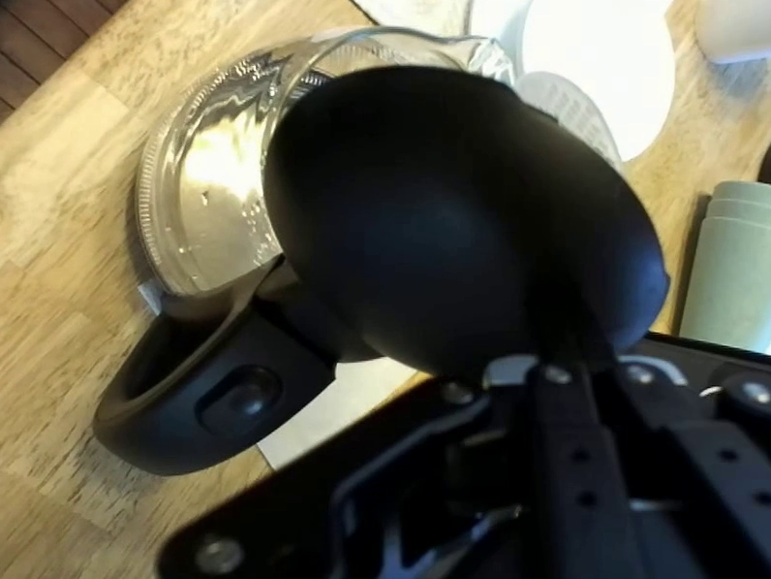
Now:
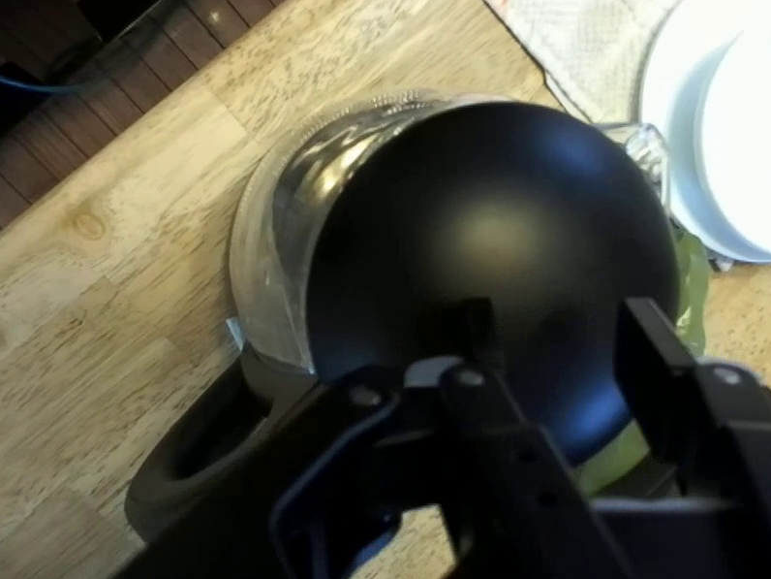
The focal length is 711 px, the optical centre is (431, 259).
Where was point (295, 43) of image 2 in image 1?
[162, 23]
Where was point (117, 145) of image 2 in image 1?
[2, 134]
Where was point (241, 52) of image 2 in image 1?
[111, 36]
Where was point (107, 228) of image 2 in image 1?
[4, 213]
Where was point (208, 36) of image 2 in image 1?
[9, 64]
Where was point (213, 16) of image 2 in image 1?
[11, 43]
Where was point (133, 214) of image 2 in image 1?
[29, 198]
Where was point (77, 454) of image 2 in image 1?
[9, 437]
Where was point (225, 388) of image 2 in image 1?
[157, 335]
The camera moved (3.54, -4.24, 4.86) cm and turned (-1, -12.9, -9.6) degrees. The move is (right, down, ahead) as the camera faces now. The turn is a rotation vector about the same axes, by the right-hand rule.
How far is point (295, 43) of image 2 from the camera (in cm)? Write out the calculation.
Same point in image 1: (162, 23)
Lens distortion: small
Corrected for the turn = (162, 23) rotated by (1, 12.9, 9.6) degrees = (373, -5)
Parallax in x = 373 - 295 = 78 px
Pixels from centre = 373 - 431 = -58 px
Depth = (focal length × move right - pixels from centre × move ahead) / parallax = (711 × 3.54 - (-58) × 4.86) / 78 = (2516.94 - (-281.88)) / 78 = 2798.82 / 78 = 35.9 cm
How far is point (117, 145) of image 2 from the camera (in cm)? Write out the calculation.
Same point in image 1: (2, 134)
Lens distortion: small
Corrected for the turn = (2, 134) rotated by (1, 12.9, 9.6) degrees = (220, 83)
Parallax in x = 220 - 117 = 103 px
Pixels from centre = 220 - 431 = -211 px
Depth = (focal length × move right - pixels from centre × move ahead) / parallax = (711 × 3.54 - (-211) × 4.86) / 103 = (2516.94 - (-1025.46)) / 103 = 3542.4 / 103 = 34.4 cm
